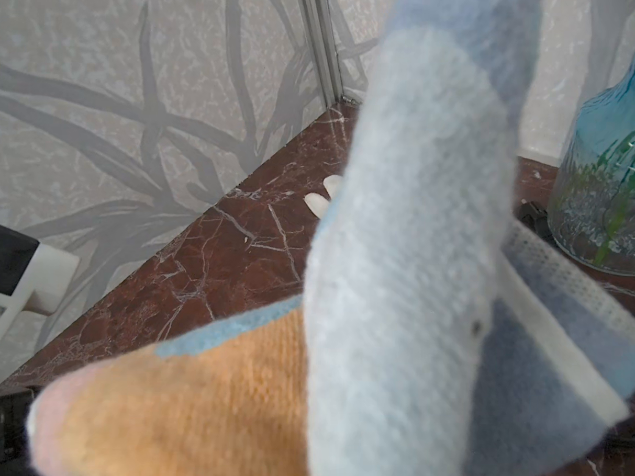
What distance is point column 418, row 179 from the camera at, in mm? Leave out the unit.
51
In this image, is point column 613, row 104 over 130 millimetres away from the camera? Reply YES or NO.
YES
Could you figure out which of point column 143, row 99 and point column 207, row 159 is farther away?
point column 207, row 159
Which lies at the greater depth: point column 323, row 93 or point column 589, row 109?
point column 323, row 93
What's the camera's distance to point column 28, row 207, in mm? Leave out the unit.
426
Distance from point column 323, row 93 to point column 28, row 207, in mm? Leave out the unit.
460
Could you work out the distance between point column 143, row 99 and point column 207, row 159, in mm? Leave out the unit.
113
